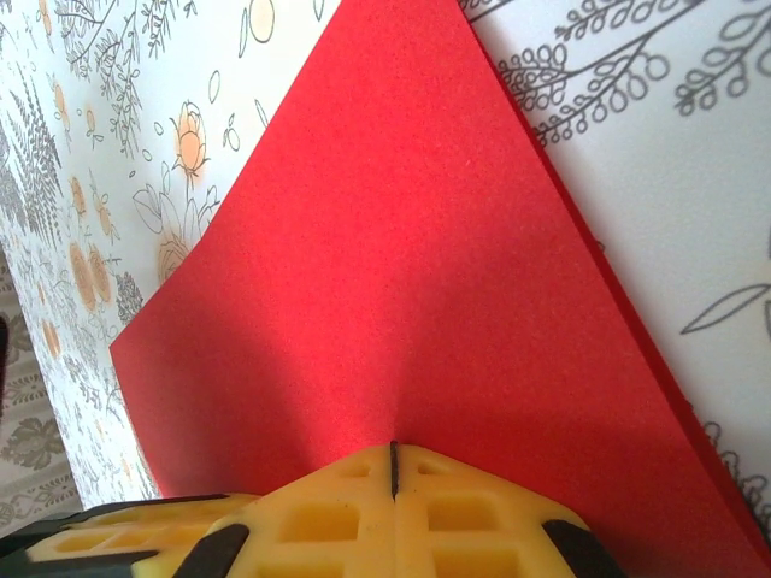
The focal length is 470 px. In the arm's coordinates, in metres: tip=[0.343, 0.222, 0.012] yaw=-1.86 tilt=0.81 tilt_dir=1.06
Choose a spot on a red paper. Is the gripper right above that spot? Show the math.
Red paper: at (392, 279)
Going straight down, the gripper lands at: (395, 467)
Error right in the picture ≈ 0.001 m
Error up in the picture ≈ 0.039 m
Picture right, in the arm's axes = (cos(yaw), sin(yaw)) = (cos(-1.86), sin(-1.86)) = (-0.285, -0.958)
Picture up, in the arm's axes = (-sin(yaw), cos(yaw)) = (0.958, -0.285)
Move = error right · picture right + error up · picture up = 0.001 · (-0.285, -0.958) + 0.039 · (0.958, -0.285) = (0.037, -0.012) m
Goal = tip + move = (0.343, 0.222) + (0.037, -0.012) = (0.380, 0.210) m
Length of the move = √(0.037² + (-0.012)²) = 0.039 m
Lined up (within 0.02 m)? 0.039 ≥ 0.02, so no
